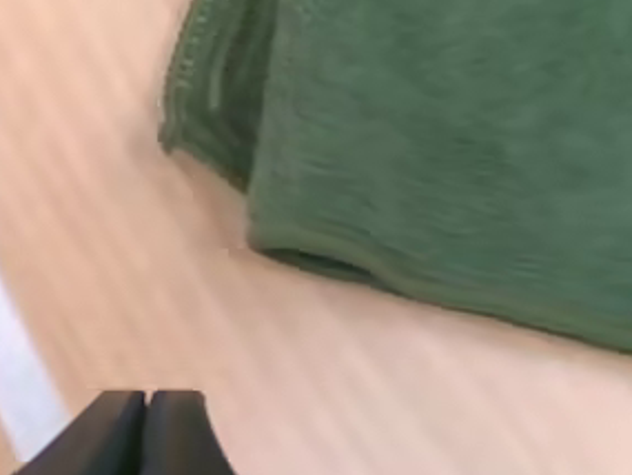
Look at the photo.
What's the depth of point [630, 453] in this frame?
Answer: ~21 cm
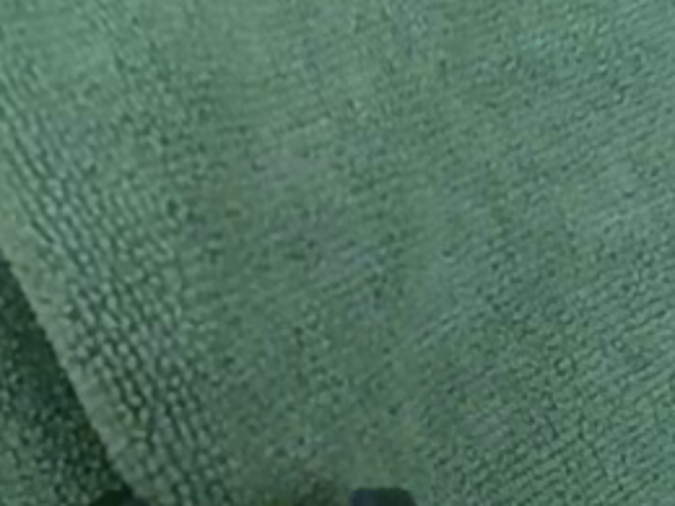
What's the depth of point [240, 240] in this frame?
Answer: ~14 cm
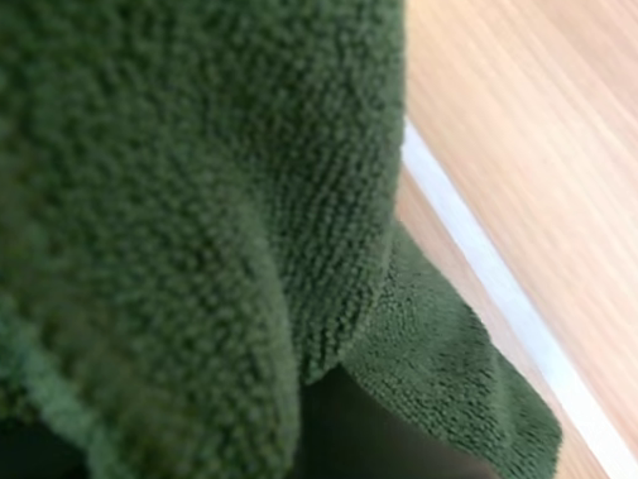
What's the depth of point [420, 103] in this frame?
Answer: ~20 cm
